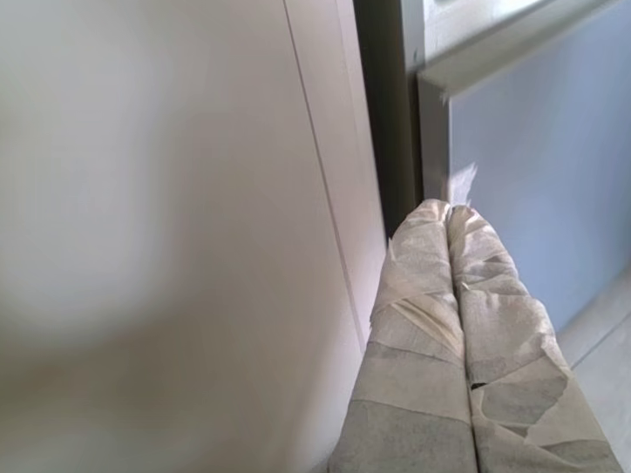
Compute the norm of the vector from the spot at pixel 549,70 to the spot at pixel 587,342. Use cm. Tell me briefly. The distance is about 75.8 centimeters.
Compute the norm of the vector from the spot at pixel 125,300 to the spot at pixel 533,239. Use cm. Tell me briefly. The distance is about 55.2 centimeters.
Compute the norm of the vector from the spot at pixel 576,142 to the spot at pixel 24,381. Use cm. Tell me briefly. The distance is about 66.9 centimeters.
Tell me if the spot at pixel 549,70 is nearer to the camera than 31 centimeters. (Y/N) N
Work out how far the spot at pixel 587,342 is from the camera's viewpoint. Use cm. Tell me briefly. I'd estimate 114.5 centimeters.
